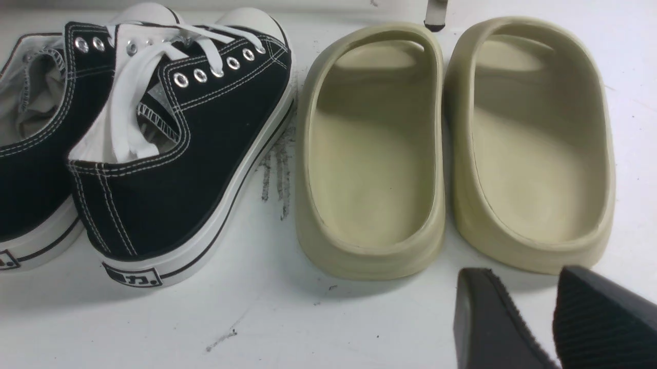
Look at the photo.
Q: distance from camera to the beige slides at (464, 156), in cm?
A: 29.0 cm
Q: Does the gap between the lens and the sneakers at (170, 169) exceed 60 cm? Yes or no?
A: No
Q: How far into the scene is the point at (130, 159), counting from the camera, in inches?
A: 10.3 in
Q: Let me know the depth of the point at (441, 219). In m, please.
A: 0.272 m
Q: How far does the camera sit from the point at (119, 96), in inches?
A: 10.9 in
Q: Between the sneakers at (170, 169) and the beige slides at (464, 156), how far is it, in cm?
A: 17.5 cm
